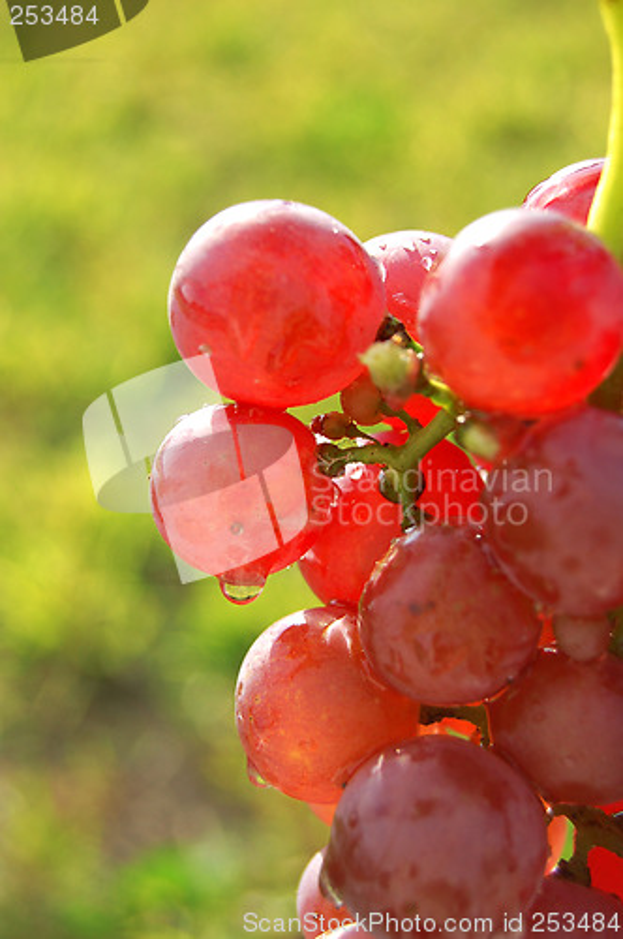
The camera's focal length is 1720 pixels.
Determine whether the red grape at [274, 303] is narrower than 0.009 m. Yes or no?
no

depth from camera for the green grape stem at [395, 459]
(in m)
Roughly 0.171 m from the viewpoint.

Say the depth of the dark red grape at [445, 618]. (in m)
Roughly 0.164 m.

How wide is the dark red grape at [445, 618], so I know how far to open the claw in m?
The dark red grape at [445, 618]: about 0.017 m.

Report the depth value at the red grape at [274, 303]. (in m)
It's about 0.168 m away.

